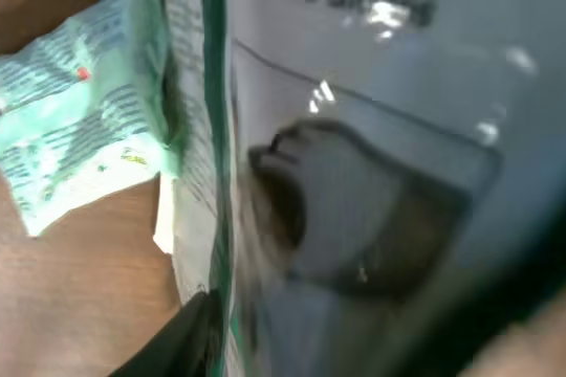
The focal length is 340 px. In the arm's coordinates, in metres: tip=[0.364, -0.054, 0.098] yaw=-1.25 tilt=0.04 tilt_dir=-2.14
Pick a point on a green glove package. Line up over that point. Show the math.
Green glove package: pixel (60, 101)
Spot straight below the gripper: (264, 165)
Offset right in the image ≈ -0.096 m
Offset up in the image ≈ 0.039 m
Image right, in the arm's axes = (cos(yaw), sin(yaw)) = (cos(-1.25), sin(-1.25)) = (0.315, -0.949)
Image up, in the arm's axes = (-sin(yaw), cos(yaw)) = (0.949, 0.315)
Move = offset right × image right + offset up × image up = -0.096 × (0.315, -0.949) + 0.039 × (0.949, 0.315) = (0.007, 0.103) m
Goal = tip + move = (0.364, -0.054) + (0.007, 0.103) = (0.371, 0.049) m
Length of the move = √(0.007² + 0.103²) = 0.103 m
Lined up before moving (within 0.02 m)? 0.103 ≥ 0.02, so no
